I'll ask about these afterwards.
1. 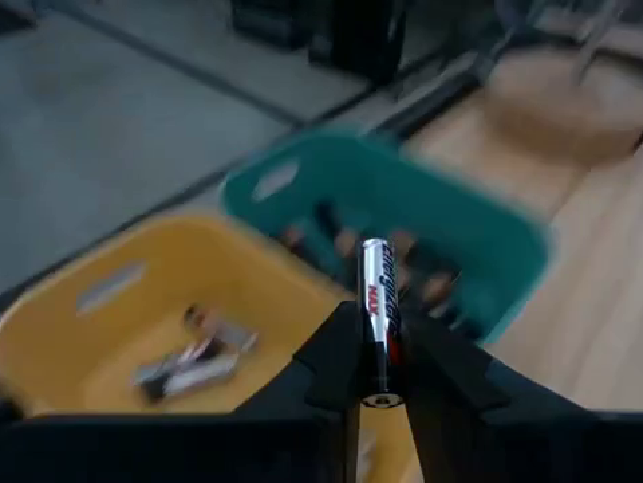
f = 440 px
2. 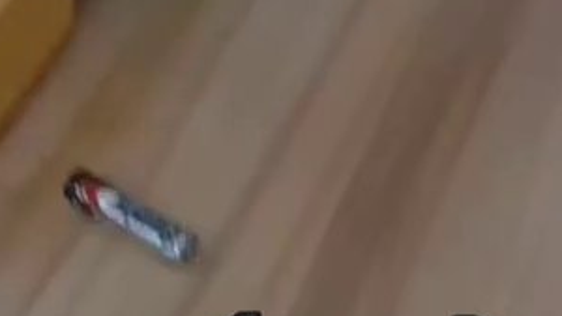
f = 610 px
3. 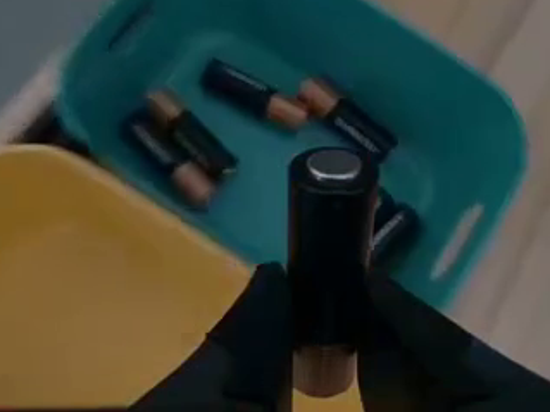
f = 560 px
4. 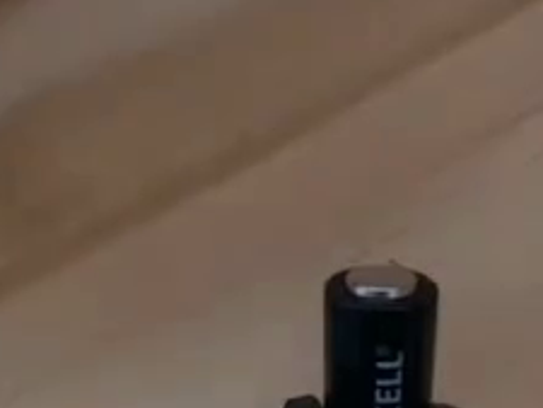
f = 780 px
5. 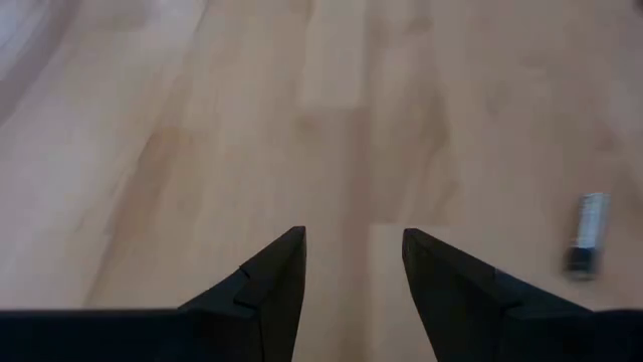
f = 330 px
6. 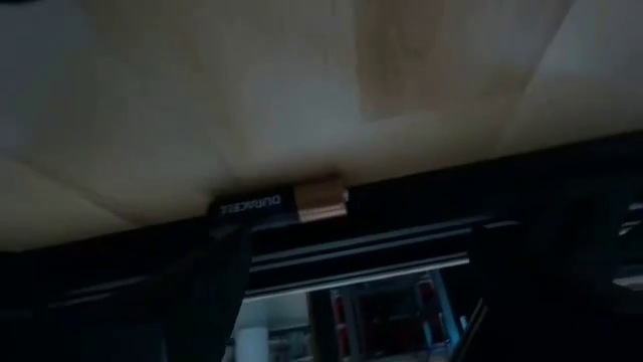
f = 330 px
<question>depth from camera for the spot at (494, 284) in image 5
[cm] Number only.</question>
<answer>6.6</answer>
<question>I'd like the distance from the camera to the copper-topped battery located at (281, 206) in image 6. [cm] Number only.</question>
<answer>11.3</answer>
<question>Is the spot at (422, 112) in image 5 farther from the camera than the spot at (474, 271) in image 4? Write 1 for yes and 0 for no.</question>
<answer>1</answer>
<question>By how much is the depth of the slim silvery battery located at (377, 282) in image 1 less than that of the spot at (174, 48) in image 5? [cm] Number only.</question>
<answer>13.6</answer>
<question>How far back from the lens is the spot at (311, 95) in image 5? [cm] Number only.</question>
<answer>21.0</answer>
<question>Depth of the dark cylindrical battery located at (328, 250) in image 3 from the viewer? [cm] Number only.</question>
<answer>8.7</answer>
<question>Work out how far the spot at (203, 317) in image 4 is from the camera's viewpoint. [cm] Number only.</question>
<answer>15.9</answer>
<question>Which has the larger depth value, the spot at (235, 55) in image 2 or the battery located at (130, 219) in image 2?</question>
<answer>spot at (235, 55) in image 2</answer>
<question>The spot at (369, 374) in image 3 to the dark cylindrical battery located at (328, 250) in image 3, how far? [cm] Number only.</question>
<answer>2.1</answer>
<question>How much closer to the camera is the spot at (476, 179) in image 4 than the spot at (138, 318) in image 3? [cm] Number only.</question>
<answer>6.4</answer>
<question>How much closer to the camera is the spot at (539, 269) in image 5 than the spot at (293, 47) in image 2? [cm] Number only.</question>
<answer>5.6</answer>
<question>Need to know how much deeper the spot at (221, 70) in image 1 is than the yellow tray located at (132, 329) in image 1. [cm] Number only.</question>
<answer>212.8</answer>
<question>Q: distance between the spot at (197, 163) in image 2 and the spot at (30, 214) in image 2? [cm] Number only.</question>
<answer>5.2</answer>
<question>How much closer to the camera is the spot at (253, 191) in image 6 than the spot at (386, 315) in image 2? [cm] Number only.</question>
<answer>3.6</answer>
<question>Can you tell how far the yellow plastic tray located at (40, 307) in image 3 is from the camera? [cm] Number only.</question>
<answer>21.4</answer>
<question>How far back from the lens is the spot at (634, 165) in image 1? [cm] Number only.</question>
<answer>33.9</answer>
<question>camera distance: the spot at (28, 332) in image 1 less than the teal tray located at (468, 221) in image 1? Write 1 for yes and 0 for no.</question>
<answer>1</answer>
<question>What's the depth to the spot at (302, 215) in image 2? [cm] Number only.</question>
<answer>17.3</answer>
